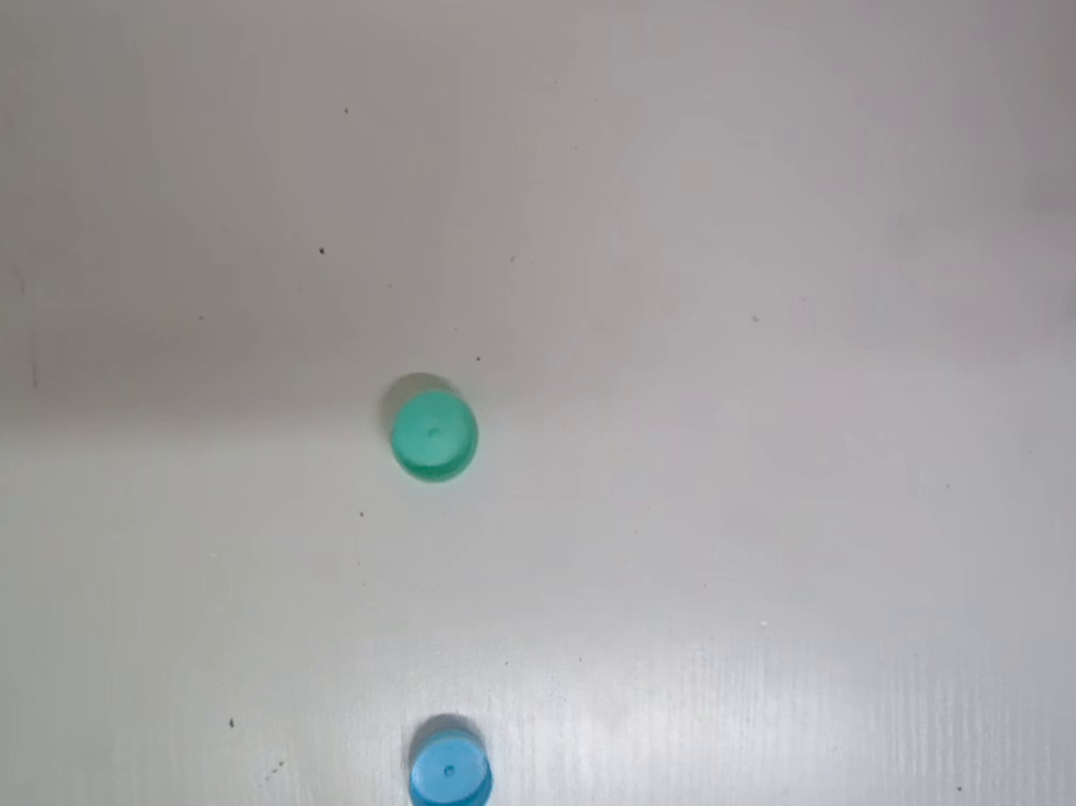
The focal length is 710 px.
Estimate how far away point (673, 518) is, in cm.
23.4
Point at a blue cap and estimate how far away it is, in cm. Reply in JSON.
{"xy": [450, 765], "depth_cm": 22.5}
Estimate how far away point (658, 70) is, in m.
0.224
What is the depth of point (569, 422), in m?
0.227
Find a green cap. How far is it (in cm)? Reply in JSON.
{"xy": [436, 420], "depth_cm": 21.8}
